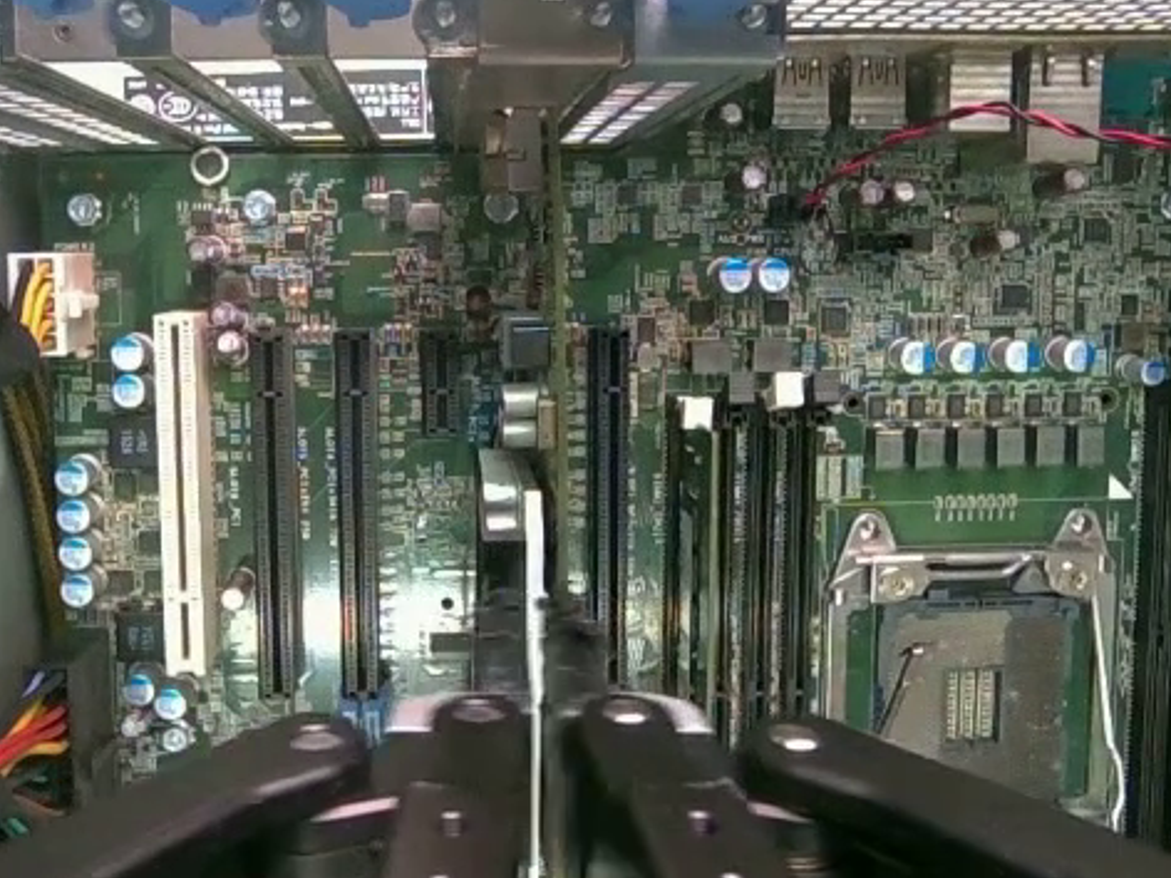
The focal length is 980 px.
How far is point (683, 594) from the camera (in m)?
0.24
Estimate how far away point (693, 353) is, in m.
0.24
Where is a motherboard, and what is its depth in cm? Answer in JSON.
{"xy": [839, 427], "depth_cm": 24.5}
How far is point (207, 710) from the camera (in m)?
0.24
